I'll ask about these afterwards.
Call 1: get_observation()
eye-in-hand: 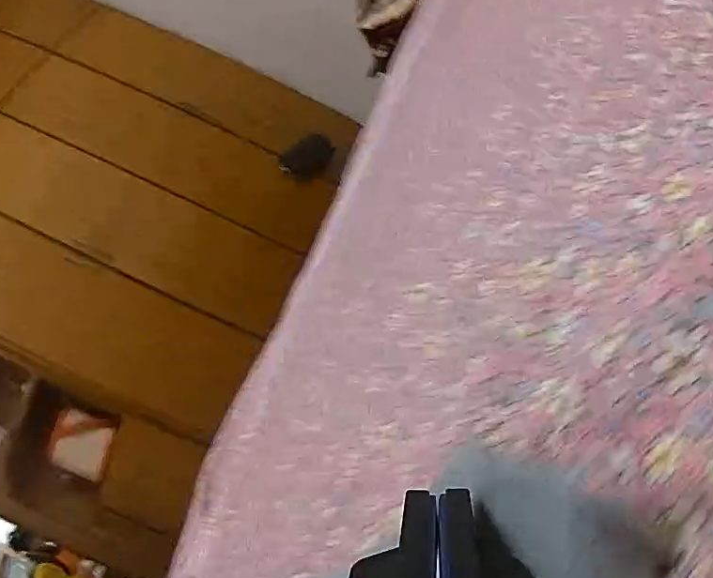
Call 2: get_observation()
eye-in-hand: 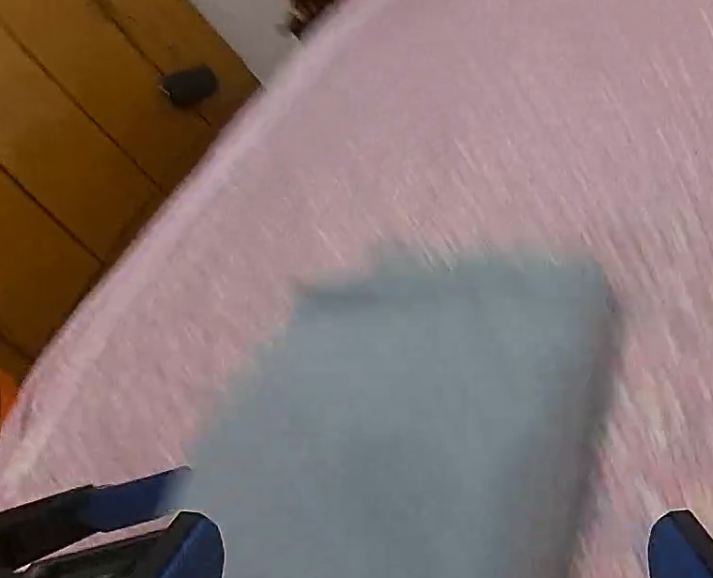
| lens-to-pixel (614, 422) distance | 0.21 metres |
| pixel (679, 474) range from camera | 0.17 metres |
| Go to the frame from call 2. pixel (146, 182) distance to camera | 2.07 metres |
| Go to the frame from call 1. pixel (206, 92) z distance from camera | 2.34 metres |
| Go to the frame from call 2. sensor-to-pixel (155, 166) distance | 2.11 metres |
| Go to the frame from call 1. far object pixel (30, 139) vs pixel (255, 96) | pixel (255, 96) |
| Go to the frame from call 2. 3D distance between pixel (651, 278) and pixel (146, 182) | 2.09 metres |
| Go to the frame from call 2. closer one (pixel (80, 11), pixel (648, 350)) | pixel (648, 350) |
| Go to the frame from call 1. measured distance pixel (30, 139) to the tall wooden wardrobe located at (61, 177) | 0.25 metres |
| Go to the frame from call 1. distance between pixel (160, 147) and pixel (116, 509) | 1.35 metres |
